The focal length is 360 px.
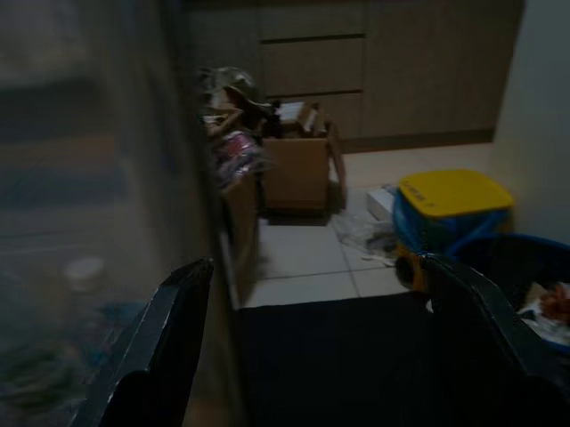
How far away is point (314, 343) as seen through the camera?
824 millimetres

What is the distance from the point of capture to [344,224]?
4.067 feet

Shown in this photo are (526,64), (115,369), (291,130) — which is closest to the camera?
(115,369)

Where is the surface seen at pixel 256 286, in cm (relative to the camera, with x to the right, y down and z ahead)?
(-8.6, 22.0, 103.4)

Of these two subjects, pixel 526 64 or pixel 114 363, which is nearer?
pixel 114 363

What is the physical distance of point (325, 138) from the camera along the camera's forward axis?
3.927 ft

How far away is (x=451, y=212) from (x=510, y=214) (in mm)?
146

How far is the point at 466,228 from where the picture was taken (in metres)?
0.83

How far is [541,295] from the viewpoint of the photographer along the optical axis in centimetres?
65.7

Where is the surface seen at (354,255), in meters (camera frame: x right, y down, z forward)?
(0.211, 0.143, 1.109)

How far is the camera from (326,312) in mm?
894

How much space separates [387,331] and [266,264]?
0.41 metres

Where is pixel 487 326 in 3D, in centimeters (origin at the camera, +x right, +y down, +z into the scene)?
(4.2, 2.5, 7.5)

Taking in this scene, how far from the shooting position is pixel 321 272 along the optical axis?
1061 mm

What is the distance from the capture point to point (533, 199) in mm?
804

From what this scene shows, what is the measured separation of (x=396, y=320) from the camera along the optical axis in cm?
86.0

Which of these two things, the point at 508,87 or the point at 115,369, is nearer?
the point at 115,369

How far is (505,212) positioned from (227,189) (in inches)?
25.62

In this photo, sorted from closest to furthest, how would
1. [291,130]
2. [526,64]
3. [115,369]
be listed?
[115,369], [526,64], [291,130]

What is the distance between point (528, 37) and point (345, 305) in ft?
2.44

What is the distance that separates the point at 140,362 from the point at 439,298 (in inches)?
2.91

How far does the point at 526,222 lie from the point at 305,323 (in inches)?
22.17

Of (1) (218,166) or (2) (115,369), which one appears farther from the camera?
(1) (218,166)
